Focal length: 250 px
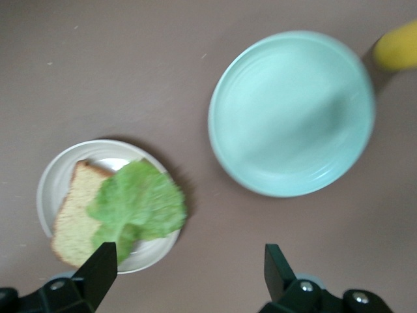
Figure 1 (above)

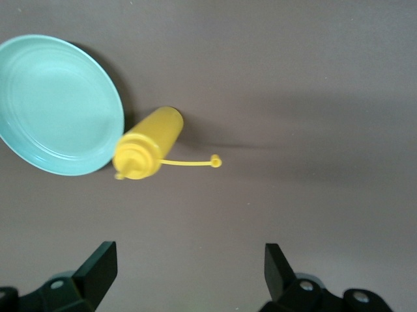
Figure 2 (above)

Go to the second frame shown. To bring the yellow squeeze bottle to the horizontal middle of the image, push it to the right.
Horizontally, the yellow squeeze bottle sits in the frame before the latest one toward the right.
